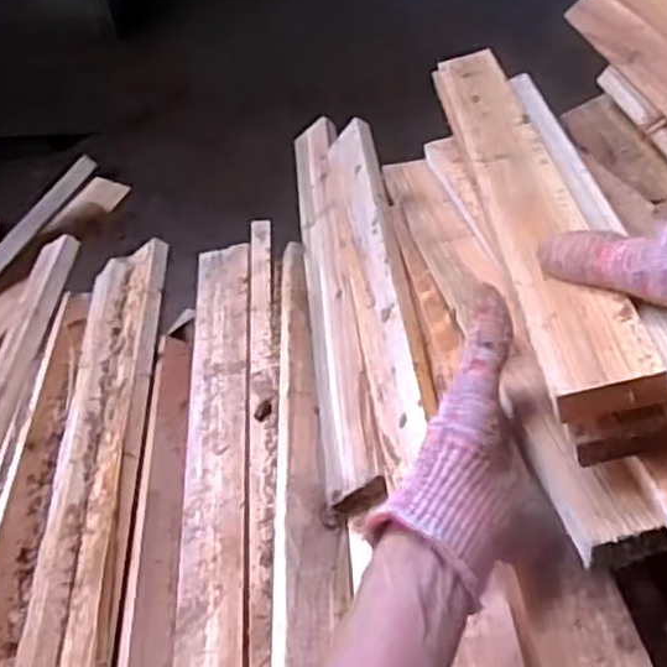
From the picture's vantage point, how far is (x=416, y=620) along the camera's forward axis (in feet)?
1.156

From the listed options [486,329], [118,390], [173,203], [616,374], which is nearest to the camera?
[616,374]

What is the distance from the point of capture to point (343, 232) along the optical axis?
0.753m

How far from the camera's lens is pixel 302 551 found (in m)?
0.557

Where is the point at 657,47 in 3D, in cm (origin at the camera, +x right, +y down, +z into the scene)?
(26.4, -23.3, 60.5)

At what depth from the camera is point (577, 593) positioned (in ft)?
1.354

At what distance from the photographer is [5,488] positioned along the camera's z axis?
73.0 centimetres

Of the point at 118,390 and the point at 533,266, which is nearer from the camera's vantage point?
the point at 533,266

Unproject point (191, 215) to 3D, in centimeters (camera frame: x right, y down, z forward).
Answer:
(-39.0, -32.5, 214.7)

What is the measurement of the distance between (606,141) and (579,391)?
1.310 feet

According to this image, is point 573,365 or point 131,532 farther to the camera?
point 131,532

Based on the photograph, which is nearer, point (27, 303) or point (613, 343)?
point (613, 343)

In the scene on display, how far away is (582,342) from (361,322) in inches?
12.28

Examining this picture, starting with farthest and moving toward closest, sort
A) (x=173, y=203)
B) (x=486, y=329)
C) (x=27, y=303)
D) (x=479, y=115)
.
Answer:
1. (x=173, y=203)
2. (x=27, y=303)
3. (x=479, y=115)
4. (x=486, y=329)

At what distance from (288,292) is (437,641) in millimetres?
458

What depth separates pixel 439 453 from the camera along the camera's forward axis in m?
0.392

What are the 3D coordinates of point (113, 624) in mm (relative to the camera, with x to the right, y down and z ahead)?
(-174, 231, 625)

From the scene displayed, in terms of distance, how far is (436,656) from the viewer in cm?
34.9

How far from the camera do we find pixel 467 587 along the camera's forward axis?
365mm

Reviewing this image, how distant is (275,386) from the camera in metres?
0.691

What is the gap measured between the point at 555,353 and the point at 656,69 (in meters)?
0.358

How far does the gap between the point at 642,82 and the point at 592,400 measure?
1.252 ft

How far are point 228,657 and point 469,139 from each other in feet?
1.410
